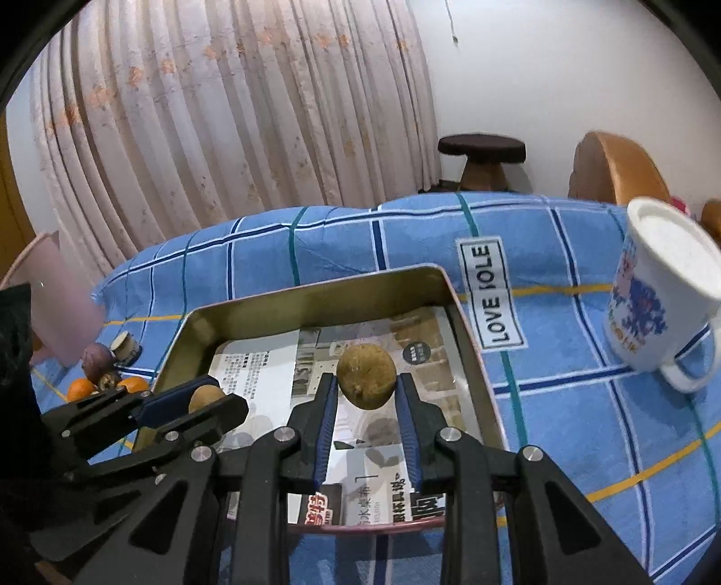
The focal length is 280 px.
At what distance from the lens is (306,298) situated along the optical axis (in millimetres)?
194

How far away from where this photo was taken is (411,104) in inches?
62.38

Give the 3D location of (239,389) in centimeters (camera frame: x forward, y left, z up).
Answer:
(18.7, 9.3, -6.0)

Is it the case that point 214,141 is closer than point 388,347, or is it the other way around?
point 388,347

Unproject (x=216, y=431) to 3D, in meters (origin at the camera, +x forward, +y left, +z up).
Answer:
(0.110, 0.070, -0.058)

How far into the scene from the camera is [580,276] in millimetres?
174

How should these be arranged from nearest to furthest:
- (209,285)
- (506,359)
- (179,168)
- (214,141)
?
(506,359)
(209,285)
(179,168)
(214,141)

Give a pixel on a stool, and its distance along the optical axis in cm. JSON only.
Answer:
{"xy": [482, 151], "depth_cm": 138.5}

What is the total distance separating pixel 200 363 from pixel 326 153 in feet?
4.379

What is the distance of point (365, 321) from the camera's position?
213 mm

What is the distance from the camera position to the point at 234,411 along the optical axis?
0.127 metres

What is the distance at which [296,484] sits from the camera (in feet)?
0.209

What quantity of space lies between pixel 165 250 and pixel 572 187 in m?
2.038

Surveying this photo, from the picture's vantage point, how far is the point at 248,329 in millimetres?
215

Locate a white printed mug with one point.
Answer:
[663, 293]

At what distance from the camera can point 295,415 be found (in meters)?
0.089

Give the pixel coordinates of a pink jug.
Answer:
(50,306)

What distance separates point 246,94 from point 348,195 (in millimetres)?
827

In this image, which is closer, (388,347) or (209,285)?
(388,347)

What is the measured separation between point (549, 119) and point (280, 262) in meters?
2.279
